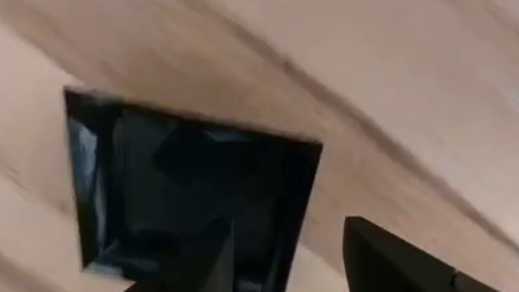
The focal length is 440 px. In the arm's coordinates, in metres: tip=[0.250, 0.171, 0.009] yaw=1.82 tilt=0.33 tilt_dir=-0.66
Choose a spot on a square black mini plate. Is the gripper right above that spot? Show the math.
Square black mini plate: at (174, 170)
Where the gripper would land: (307, 188)
Offset right in the picture ≈ -0.040 m
Offset up in the picture ≈ 0.001 m
Picture right, in the arm's axes = (cos(yaw), sin(yaw)) = (cos(1.82), sin(1.82)) = (-0.247, 0.969)
Picture up, in the arm's axes = (-sin(yaw), cos(yaw)) = (-0.969, -0.247)
Move = offset right × picture right + offset up × picture up = -0.040 × (-0.247, 0.969) + 0.001 × (-0.969, -0.247) = (0.009, -0.039) m
Target = tip + move = (0.250, 0.171) + (0.009, -0.039) = (0.259, 0.132) m
Distance to move = √(0.009² + (-0.039)²) = 0.040 m
Lined up (within 0.02 m)? 0.040 ≥ 0.02, so no
